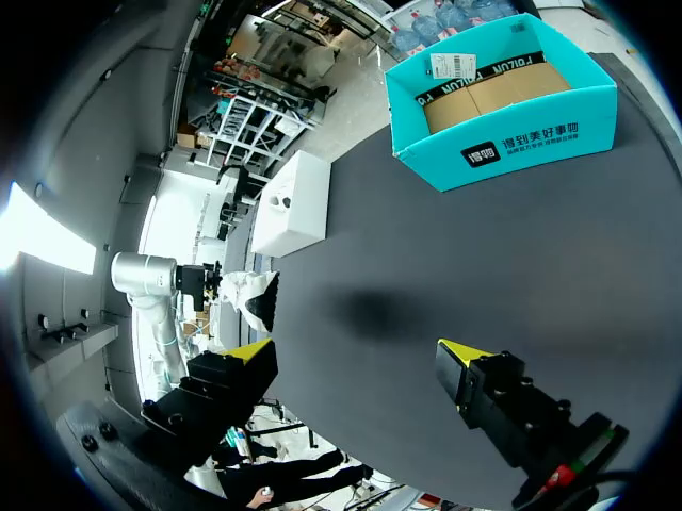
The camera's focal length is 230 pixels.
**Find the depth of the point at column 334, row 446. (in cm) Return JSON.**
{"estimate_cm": 159.9}

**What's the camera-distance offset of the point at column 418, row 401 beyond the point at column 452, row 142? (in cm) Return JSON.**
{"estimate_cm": 10.7}

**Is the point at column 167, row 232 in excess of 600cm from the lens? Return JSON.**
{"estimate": false}

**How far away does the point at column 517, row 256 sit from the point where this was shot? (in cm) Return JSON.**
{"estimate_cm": 29.9}

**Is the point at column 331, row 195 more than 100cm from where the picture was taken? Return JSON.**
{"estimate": false}

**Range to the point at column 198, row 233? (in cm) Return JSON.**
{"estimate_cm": 323.9}

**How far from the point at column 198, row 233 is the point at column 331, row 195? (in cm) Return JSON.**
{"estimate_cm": 371.0}

